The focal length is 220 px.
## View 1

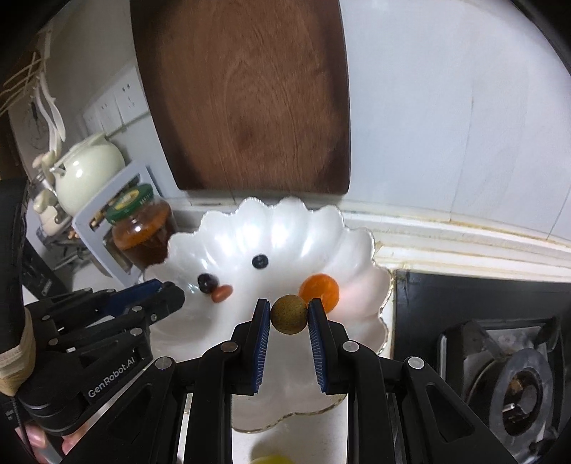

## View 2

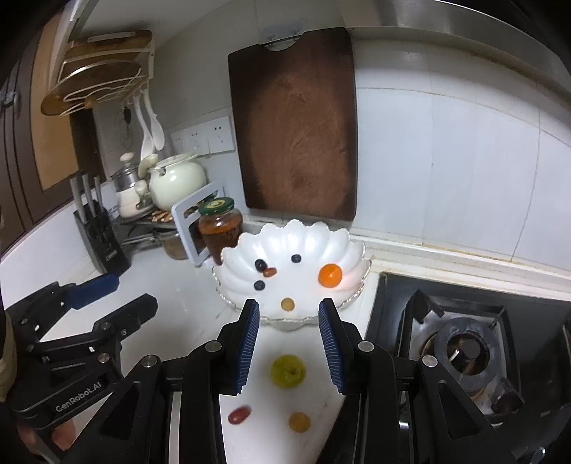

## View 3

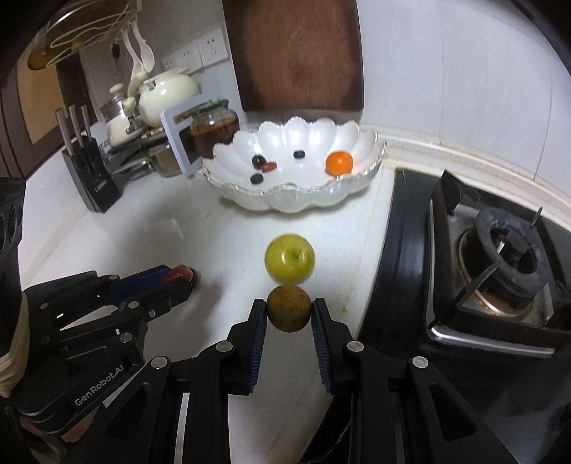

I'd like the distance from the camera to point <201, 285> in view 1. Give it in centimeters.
Approximately 27.0 cm.
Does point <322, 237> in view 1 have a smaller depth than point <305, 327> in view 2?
Yes.
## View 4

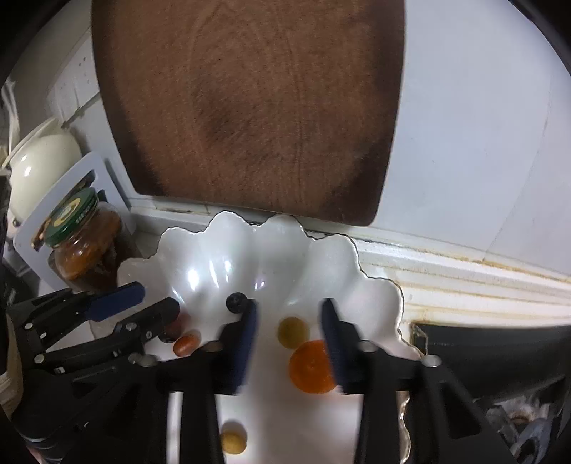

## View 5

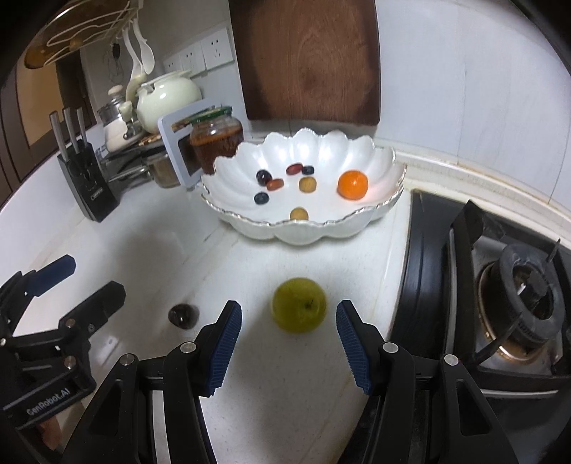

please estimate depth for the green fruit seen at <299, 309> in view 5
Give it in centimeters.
Approximately 16.4 cm.
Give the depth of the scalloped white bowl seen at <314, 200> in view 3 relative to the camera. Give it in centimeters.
Approximately 24.4 cm.
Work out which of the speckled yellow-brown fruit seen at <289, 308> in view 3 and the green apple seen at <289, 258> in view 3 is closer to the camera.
The speckled yellow-brown fruit.
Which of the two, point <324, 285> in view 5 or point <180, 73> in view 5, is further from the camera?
Point <180, 73> in view 5.
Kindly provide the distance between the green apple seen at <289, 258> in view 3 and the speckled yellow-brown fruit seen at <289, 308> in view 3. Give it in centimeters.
Approximately 8.5 cm.
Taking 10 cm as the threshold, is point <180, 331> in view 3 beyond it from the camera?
Yes.
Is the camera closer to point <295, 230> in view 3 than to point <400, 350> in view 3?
No.
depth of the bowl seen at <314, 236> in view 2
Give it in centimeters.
Approximately 50.0 cm.
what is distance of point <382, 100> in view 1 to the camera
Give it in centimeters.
Approximately 18.4 cm.
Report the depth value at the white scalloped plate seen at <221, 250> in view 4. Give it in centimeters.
Approximately 22.3 cm.
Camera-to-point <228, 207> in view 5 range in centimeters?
Approximately 29.0 cm.
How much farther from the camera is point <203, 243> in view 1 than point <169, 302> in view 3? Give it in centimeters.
18.1 cm.
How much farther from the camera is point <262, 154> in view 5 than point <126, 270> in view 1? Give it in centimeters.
7.9 cm.
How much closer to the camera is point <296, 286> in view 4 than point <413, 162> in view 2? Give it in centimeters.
12.4 cm.
